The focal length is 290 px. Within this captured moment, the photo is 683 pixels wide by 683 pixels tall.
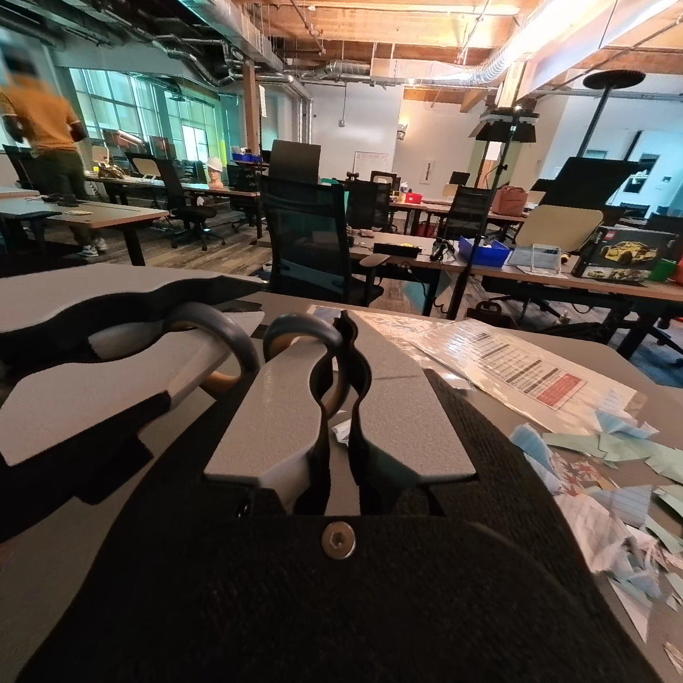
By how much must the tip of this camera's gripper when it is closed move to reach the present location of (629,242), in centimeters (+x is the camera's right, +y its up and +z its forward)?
(148.4, 49.8, 132.1)

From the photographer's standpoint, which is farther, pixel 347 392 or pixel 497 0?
pixel 497 0

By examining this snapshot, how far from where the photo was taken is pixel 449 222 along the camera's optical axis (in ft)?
11.754

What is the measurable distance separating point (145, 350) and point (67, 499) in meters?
0.048

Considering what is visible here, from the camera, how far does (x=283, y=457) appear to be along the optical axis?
0.068m

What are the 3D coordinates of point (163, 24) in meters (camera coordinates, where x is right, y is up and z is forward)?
(-3.083, 5.497, 4.973)

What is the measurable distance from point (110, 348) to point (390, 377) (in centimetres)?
11.7

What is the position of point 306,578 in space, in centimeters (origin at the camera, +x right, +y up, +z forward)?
(-0.6, -3.8, 4.6)

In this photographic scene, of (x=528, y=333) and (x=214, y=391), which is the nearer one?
(x=214, y=391)

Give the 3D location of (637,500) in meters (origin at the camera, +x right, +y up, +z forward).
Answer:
(0.264, -0.141, 0.255)

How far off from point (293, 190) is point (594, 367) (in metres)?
1.124

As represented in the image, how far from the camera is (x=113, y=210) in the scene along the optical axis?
7.393 ft

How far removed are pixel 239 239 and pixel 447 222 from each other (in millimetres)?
3065

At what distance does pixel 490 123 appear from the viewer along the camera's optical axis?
4.385 ft

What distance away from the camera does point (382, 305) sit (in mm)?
2750

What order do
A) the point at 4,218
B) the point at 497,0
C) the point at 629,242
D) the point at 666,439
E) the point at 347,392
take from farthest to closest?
the point at 497,0 → the point at 4,218 → the point at 629,242 → the point at 666,439 → the point at 347,392

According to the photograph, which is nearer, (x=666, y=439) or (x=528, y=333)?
(x=666, y=439)

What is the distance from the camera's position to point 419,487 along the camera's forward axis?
0.207ft

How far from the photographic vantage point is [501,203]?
3.582m

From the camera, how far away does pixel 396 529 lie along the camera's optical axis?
5.2 centimetres

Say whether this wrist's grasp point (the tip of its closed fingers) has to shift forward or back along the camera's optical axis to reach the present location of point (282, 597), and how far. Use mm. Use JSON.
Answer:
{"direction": "back", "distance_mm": 110}

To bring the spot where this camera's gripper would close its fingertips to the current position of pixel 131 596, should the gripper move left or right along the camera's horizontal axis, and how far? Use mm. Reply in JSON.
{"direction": "left", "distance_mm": 32}

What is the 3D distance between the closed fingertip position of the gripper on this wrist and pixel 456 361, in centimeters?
36.5

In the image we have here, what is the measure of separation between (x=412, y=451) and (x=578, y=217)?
6.382 ft

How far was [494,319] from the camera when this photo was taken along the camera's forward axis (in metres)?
2.110

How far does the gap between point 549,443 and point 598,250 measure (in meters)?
1.709

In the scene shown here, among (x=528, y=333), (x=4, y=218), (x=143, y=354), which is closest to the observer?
(x=143, y=354)
